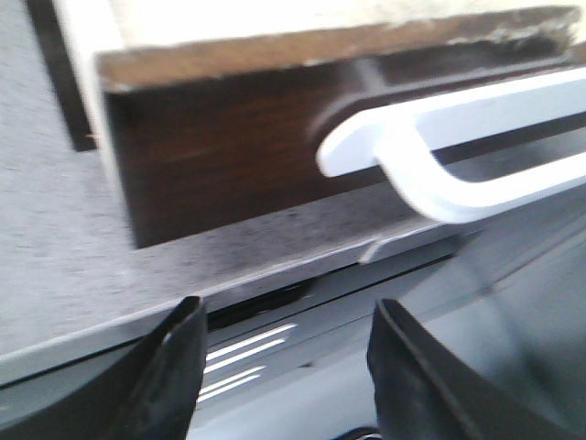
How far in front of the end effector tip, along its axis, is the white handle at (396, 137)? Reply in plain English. The forward distance from the fingertips along the tool axis to the white handle at (396, 137) is 3.0 centimeters.
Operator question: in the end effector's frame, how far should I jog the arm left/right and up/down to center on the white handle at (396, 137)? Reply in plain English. In gripper coordinates, pointing the fingers straight at the white handle at (396, 137) calls for a shift of 3.0 centimeters to the right and 4.4 centimeters up.
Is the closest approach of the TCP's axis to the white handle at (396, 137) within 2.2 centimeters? no
